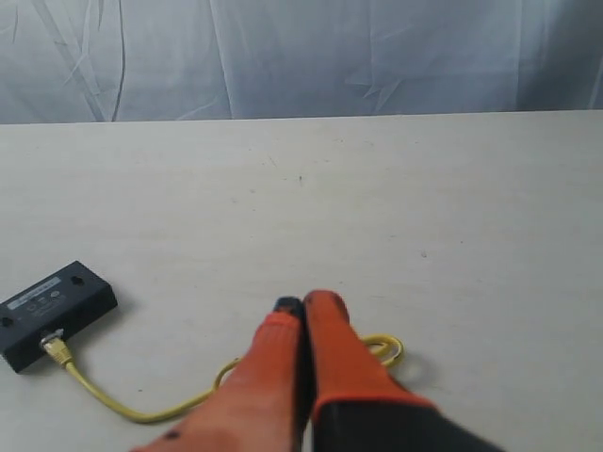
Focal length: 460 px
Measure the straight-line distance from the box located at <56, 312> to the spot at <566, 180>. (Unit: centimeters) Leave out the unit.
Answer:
49.5
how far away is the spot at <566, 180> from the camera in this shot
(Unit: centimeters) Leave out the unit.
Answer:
49.3
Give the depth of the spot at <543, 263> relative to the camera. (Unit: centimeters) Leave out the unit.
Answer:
39.1
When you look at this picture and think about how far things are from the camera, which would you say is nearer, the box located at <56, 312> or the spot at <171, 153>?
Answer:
box located at <56, 312>
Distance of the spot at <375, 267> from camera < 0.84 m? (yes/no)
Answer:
Yes.
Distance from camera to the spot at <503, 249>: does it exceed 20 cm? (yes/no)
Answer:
Yes.
